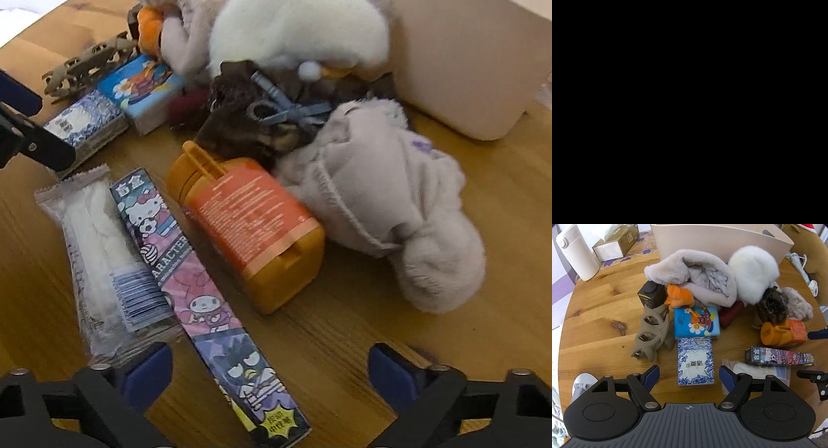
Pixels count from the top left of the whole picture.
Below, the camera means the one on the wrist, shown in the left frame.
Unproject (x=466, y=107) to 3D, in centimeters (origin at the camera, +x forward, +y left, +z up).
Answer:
(21.0, -12.2, 7.8)

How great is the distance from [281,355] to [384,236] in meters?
0.074

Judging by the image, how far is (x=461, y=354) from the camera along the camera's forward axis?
170 millimetres

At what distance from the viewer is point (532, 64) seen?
15.7cm

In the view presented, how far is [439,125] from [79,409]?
26.5cm

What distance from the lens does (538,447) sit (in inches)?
1.79

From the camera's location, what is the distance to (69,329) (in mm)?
179

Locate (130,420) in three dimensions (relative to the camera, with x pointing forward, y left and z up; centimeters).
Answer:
(6.3, 2.9, -3.9)

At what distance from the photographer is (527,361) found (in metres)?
0.165

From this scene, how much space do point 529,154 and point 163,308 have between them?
11.26 inches

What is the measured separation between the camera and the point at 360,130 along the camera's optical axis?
0.480ft

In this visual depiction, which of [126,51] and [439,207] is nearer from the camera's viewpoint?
[439,207]

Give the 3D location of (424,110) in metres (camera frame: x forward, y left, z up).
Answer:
(0.239, -0.104, 0.082)

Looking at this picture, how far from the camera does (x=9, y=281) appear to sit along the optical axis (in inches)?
7.47

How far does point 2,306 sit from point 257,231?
0.564 feet

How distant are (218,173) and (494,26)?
16.5 cm

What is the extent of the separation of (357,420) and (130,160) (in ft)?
0.683

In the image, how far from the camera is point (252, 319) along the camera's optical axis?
0.589ft

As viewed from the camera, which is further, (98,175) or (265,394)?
(98,175)

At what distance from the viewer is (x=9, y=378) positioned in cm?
6.8

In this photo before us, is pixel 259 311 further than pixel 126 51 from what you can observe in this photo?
No
